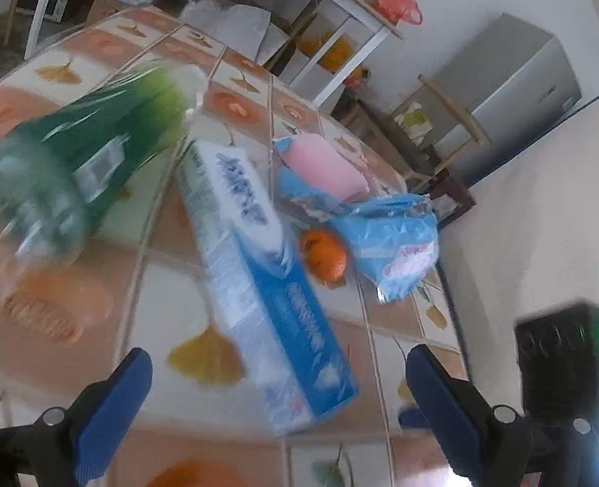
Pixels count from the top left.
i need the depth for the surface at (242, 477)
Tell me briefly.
Measured from the camera, the surface at (242, 477) is 13.0 cm away.
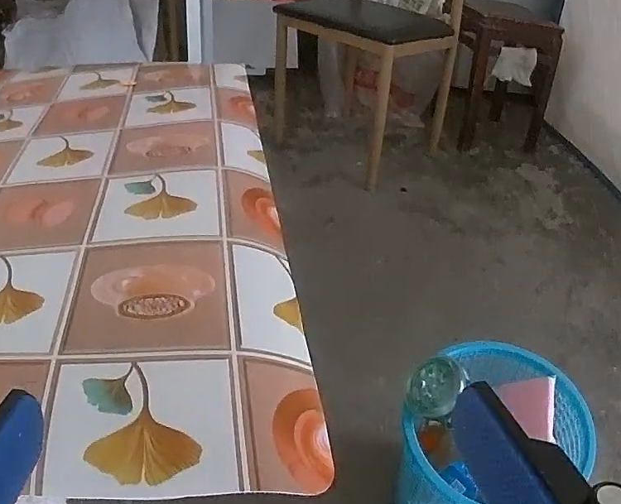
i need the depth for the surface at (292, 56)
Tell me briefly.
Measured from the camera, the surface at (292, 56) is 184.6 cm away.
